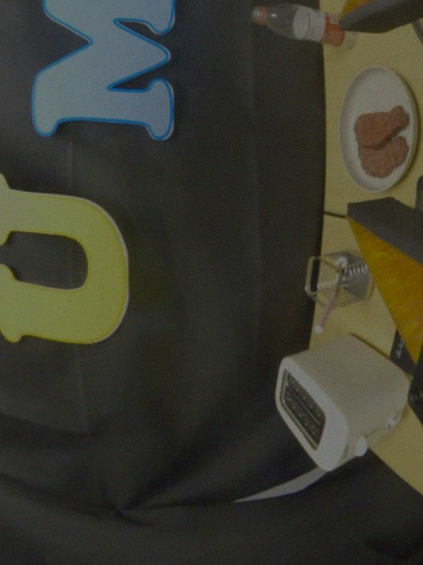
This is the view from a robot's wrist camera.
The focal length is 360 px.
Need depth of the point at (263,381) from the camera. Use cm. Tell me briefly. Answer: Maybe 83.5 centimeters.
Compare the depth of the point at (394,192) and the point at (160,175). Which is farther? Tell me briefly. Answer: I think the point at (160,175).
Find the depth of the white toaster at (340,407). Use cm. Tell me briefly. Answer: Approximately 47.0 centimeters.
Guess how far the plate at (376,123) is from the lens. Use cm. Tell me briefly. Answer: Maybe 47.6 centimeters.
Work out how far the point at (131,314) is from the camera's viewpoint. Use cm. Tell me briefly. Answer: 67.8 centimeters from the camera.
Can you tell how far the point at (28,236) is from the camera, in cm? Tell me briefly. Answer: The depth is 59.5 centimeters.
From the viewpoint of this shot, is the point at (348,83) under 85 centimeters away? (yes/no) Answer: Yes
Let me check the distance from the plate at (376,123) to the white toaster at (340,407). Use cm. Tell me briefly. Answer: I get 44.0 centimeters.
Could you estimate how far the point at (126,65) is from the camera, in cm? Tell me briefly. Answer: Depth: 51.9 centimeters.
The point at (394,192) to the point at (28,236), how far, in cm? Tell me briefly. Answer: Around 73.7 centimeters.
